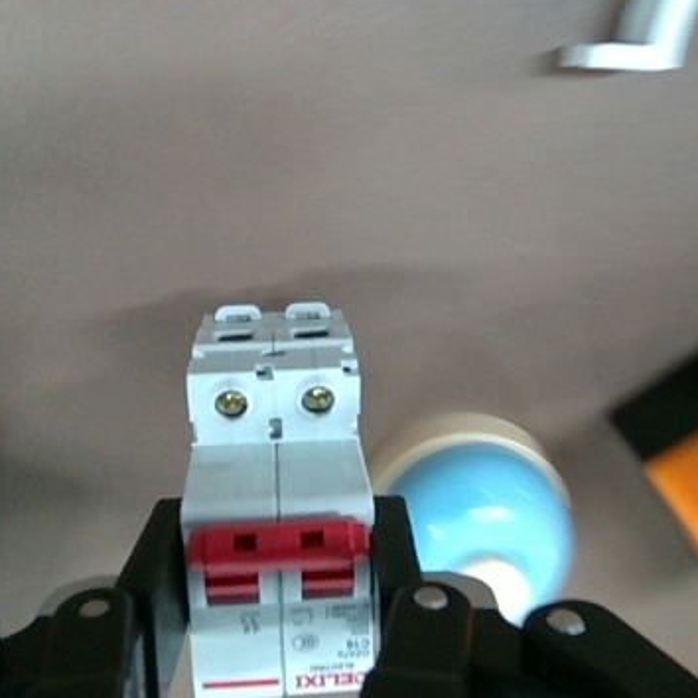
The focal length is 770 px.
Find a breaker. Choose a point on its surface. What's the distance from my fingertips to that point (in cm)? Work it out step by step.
Where the fingertips would meet: at (279, 537), depth ~ 16.4 cm
Breaker: at (279, 497), depth ~ 14.2 cm
Forward = object depth - fingertip depth = 14.2 - 16.4 = -2.2 cm
Right of the fingertips ~ 0.1 cm
Down from the fingertips ~ -1.5 cm
Straight-line distance = sqrt(forward**2 + right**2 + down**2) = sqrt((-2.2)**2 + 0.1**2 + (-1.5)**2) = 2.7 cm
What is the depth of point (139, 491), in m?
0.24
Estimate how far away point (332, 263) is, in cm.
22.1
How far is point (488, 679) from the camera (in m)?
0.10
